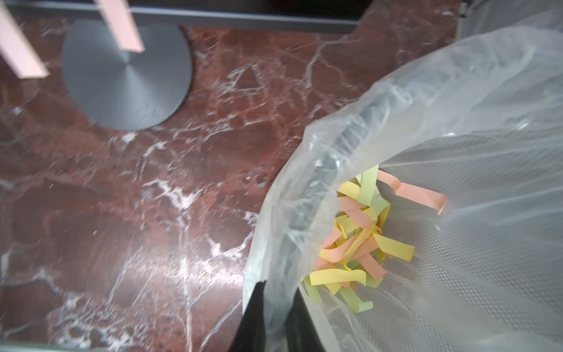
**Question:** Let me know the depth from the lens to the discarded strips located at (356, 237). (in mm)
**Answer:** approx. 275 mm

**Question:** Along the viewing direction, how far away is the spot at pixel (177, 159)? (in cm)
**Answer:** approx. 34.1 cm

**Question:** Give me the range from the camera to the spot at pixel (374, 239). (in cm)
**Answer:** approx. 27.0 cm

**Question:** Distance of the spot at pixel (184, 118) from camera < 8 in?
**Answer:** no

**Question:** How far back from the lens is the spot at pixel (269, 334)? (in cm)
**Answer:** approx. 7.2 cm

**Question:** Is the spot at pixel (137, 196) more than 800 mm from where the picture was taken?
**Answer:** no

